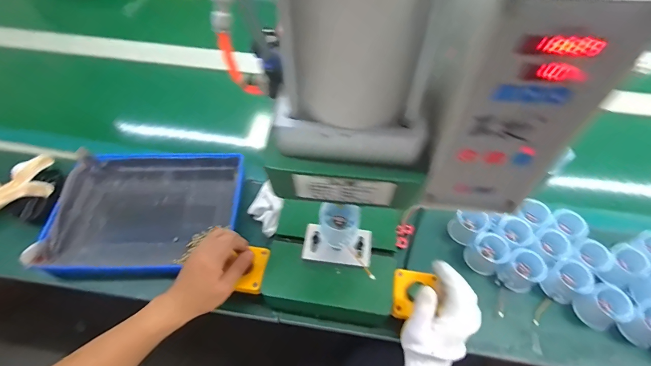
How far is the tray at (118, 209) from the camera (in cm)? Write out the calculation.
Opposite edges: (21, 261), (243, 157)
Actual size ≈ 44.5 cm
Size in the image = sqrt((243 - 21)^2 + (261 - 157)^2) = 245 px
Focal length ≈ 340 px
Depth = focal length * actual size / size in the image = 340 * 44.5 / 245 = 61.8 cm
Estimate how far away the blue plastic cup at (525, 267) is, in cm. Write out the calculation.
Opposite edges: (537, 254), (508, 289)
Actual size ≈ 7.3 cm
Size in the image = sqrt((537 - 508)^2 + (289 - 254)^2) = 45 px
Depth = focal length * actual size / size in the image = 340 * 7.3 / 45 = 55.2 cm
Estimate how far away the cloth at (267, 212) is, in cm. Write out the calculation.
Opposite edges: (267, 180), (269, 237)
Actual size ≈ 10.7 cm
Size in the image = sqrt((269 - 267)^2 + (237 - 180)^2) = 57 px
Depth = focal length * actual size / size in the image = 340 * 10.7 / 57 = 63.8 cm
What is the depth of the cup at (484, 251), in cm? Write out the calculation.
Opposite edges: (471, 269), (503, 237)
Actual size ≈ 7.5 cm
Size in the image = sqrt((503 - 471)^2 + (269 - 237)^2) = 45 px
Depth = focal length * actual size / size in the image = 340 * 7.5 / 45 = 56.7 cm
